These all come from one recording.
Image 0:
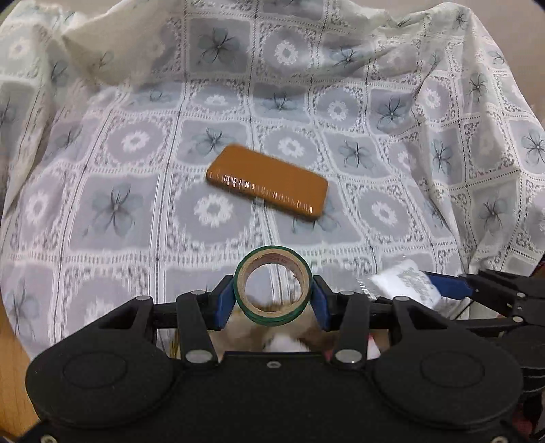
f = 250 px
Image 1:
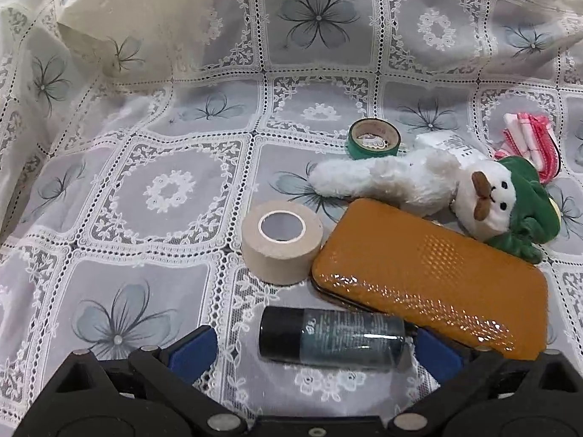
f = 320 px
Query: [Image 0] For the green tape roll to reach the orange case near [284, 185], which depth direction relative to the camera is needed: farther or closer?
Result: farther
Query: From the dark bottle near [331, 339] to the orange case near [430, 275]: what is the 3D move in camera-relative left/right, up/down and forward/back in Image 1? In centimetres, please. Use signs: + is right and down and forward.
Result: (+5.8, -2.6, +3.1)
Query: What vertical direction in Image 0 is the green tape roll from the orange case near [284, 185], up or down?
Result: down
